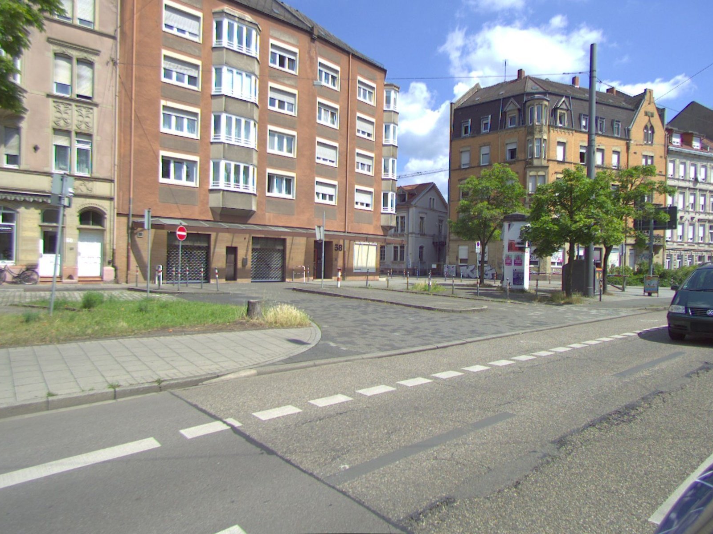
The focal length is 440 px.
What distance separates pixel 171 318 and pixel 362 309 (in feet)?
20.6

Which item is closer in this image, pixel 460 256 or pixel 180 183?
pixel 180 183

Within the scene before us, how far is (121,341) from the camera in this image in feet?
24.5

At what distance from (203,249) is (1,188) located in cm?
1152

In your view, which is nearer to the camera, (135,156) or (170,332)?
(170,332)

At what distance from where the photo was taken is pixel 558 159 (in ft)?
144

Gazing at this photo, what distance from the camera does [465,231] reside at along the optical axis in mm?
29965

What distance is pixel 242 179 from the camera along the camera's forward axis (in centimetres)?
2657

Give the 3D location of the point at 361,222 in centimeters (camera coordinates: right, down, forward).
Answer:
(35, -333, 3400)

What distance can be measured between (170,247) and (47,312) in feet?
62.6

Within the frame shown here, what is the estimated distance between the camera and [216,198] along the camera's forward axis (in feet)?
84.4

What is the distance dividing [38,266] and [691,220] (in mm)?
61856

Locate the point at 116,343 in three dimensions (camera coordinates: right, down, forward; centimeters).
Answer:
(-399, 123, 733)

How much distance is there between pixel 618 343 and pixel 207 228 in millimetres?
20570

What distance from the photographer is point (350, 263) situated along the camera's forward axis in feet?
110

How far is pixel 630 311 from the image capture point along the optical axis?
16.3 metres

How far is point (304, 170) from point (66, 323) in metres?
22.3

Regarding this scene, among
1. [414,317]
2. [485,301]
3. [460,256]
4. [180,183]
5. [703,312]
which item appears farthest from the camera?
[460,256]

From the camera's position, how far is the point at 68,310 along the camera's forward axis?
1027 centimetres

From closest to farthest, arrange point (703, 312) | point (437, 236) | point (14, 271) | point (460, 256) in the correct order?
point (703, 312), point (14, 271), point (460, 256), point (437, 236)

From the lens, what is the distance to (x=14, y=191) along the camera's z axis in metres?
20.1

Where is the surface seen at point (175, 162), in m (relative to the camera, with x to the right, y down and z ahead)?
(-11.16, -6.20, 27.14)

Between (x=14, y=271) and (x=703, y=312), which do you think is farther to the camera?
(x=14, y=271)
